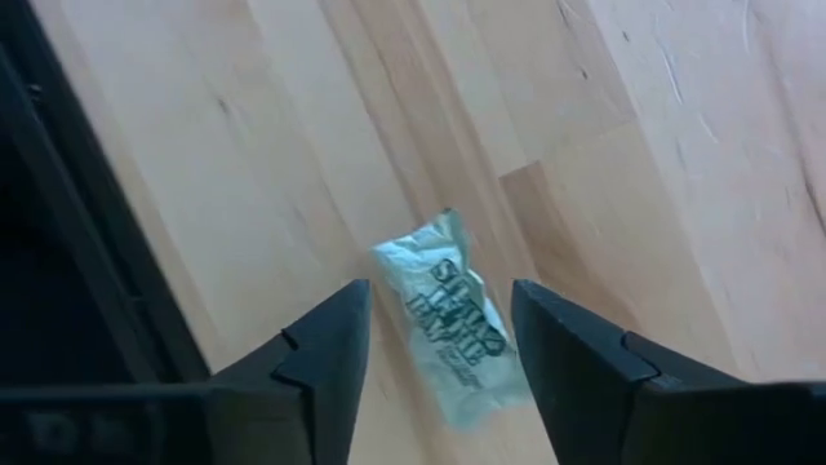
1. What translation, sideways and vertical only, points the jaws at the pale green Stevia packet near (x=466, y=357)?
Jog 0.5 centimetres right and 1.9 centimetres down.
